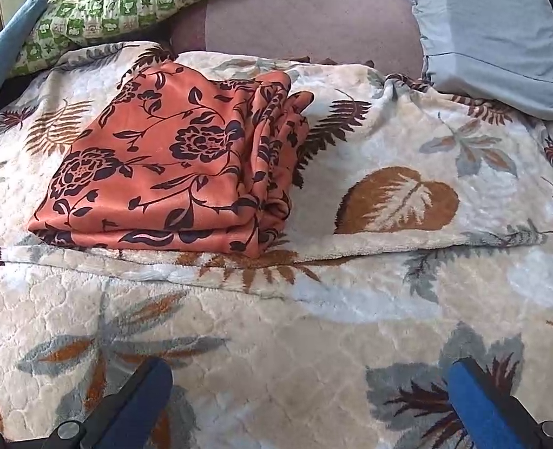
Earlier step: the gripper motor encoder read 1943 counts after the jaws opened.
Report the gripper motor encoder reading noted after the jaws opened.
1943 counts
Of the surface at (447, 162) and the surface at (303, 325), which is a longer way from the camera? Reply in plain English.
the surface at (447, 162)
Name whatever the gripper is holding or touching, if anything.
Nothing; the gripper is open and empty.
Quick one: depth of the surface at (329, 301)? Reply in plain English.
I'd estimate 25.3 cm.
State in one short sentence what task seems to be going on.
The robot seems to be folding or handling an orange floral cloth on a bed.
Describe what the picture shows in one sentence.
A folded orange cloth with a dark floral pattern lies on a leaf-patterned cream blanket, with pillows or cushions behind it and two blue-padded gripper fingers in the foreground.
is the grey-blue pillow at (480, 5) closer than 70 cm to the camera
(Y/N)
Y
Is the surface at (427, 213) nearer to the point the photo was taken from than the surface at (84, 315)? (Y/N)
N
